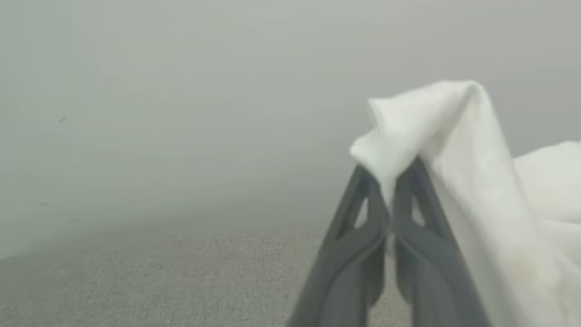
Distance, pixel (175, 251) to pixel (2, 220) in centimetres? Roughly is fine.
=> 35 centimeters
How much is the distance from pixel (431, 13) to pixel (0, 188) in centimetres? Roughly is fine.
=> 54 centimeters
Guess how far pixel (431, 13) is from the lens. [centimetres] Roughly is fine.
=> 44 centimeters
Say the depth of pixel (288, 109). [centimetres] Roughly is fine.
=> 51 centimeters
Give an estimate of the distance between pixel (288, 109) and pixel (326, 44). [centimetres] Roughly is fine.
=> 9 centimeters
